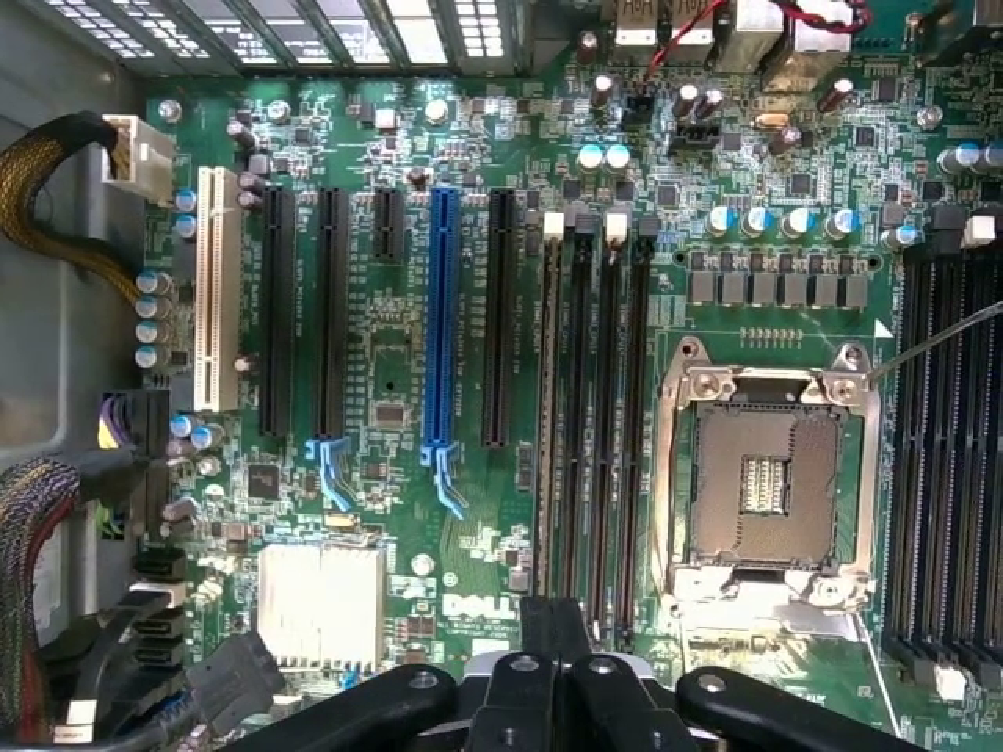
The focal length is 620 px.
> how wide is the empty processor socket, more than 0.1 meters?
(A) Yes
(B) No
B
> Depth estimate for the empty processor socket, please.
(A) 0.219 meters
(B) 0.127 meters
A
